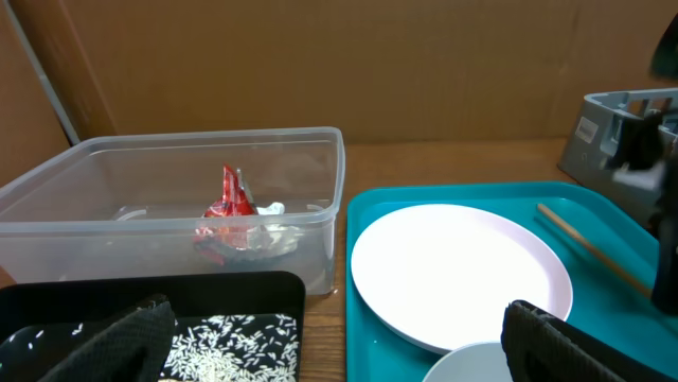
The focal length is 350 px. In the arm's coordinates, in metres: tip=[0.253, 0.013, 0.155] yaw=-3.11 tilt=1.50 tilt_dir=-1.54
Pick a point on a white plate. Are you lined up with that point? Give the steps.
White plate: at (448, 260)
Going straight down, the gripper lands: below the image
Offset right in the image ~ 0.102 m
Offset up in the image ~ 0.194 m
Image right, in the arm's axes = (cos(yaw), sin(yaw)) = (cos(-3.11), sin(-3.11)) = (-1.000, -0.032)
Image up, in the arm's axes = (-sin(yaw), cos(yaw)) = (0.032, -1.000)
Move = offset right * image right + offset up * image up = 0.102 * (-1.000, -0.032) + 0.194 * (0.032, -1.000) = (-0.096, -0.197) m
New position = tip + move = (0.253, 0.013) + (-0.096, -0.197) = (0.157, -0.184) m
Distance to move = sqrt((-0.096)**2 + (-0.197)**2) = 0.219 m
Lined up (within 0.02 m)? 0.219 >= 0.02, so no
